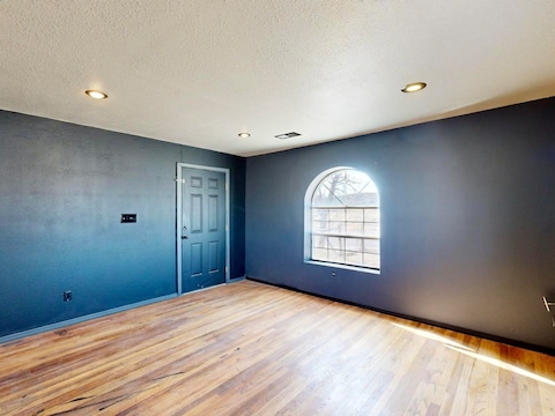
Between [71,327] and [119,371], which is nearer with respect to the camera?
[119,371]

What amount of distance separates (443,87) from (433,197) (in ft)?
4.35

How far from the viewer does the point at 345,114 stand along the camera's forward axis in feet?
10.1

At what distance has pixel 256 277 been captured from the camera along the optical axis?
208 inches

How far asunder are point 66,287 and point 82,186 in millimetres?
1174

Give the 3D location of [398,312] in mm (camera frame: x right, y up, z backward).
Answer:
(1438, -1264, -3630)

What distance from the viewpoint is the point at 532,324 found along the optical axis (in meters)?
2.84

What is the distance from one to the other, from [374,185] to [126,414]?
354 cm

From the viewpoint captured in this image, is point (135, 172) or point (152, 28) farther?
point (135, 172)

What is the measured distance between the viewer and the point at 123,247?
12.0 ft

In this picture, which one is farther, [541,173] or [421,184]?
[421,184]

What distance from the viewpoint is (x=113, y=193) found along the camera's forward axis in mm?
3568

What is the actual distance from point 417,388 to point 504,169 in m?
2.19

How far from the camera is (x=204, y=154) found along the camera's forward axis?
4.70 m

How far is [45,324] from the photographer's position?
297cm

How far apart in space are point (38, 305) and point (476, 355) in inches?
171

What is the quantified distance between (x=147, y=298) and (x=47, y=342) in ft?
4.18

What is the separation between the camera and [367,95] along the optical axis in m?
2.58

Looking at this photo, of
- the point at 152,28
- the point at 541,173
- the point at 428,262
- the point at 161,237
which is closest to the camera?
the point at 152,28

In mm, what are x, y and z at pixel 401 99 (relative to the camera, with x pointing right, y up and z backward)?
(1105, 978, -2712)

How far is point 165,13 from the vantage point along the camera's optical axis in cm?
142

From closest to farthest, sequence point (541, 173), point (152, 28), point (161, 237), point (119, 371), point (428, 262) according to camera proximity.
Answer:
point (152, 28)
point (119, 371)
point (541, 173)
point (428, 262)
point (161, 237)

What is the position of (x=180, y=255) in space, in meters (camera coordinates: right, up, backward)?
(-1.49, -0.73, -4.31)
